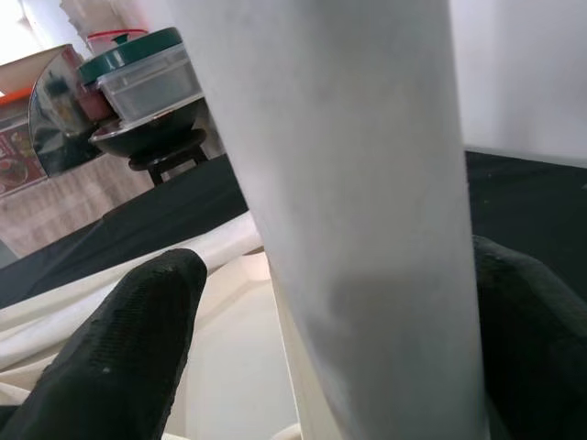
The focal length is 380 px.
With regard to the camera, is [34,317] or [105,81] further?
[105,81]

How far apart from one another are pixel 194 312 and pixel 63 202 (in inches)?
54.65

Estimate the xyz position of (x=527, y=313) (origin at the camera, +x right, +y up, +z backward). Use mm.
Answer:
(40, -16, -63)

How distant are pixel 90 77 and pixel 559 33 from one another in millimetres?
1032

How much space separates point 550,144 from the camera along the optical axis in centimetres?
42.1

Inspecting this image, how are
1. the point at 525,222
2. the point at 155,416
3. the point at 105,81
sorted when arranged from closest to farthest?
1. the point at 155,416
2. the point at 525,222
3. the point at 105,81

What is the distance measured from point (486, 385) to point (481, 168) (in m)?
0.409

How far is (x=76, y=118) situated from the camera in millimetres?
1252

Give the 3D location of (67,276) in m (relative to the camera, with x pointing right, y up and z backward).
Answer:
(-0.331, -0.081, -0.544)

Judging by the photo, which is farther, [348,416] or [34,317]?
[34,317]

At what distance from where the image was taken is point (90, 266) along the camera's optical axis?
1.805 feet

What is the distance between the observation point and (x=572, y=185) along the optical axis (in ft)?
1.143

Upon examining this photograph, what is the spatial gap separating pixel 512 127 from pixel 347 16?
0.481 metres

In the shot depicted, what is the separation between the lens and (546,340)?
0.194 ft

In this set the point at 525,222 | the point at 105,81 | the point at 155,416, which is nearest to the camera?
the point at 155,416

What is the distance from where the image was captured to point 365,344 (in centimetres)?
6.2

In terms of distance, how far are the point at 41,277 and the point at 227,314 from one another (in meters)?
0.407

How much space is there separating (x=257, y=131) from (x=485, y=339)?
0.058 metres

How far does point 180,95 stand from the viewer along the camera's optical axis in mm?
1049

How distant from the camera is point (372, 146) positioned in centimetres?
5.6

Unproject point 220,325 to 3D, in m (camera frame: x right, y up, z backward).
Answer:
(-0.064, -0.092, -0.327)

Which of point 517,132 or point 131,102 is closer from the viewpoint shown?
point 517,132

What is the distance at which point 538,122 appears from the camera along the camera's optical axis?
0.420 metres
